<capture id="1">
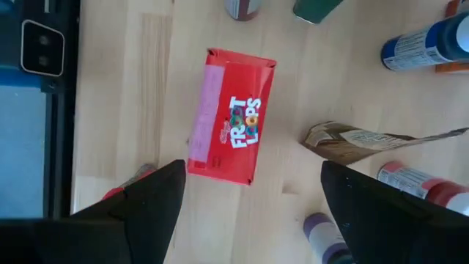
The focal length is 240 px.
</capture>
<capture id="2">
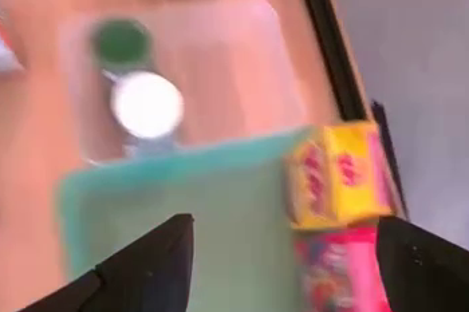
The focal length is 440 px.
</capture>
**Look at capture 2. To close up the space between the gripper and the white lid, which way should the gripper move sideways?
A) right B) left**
B) left

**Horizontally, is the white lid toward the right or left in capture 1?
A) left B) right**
B) right

